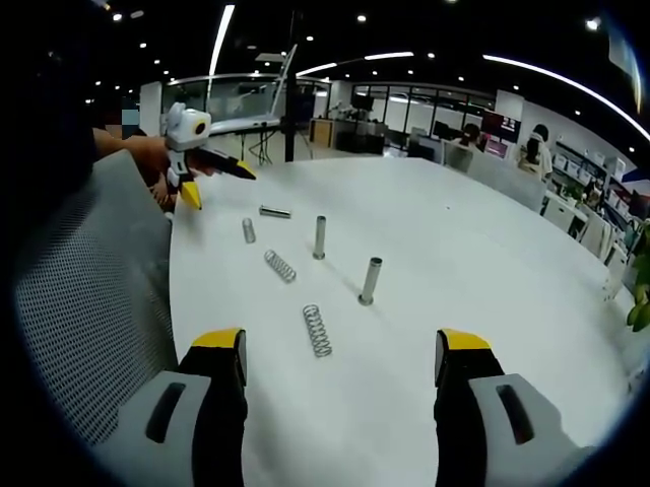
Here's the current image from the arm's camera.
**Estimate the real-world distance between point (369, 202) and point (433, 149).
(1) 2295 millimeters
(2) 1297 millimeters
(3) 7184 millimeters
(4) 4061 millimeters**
4

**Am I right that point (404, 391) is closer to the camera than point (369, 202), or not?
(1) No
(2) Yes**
2

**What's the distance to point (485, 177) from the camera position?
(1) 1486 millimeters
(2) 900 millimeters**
2

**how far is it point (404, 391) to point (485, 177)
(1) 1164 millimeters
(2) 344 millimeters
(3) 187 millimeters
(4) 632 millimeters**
1

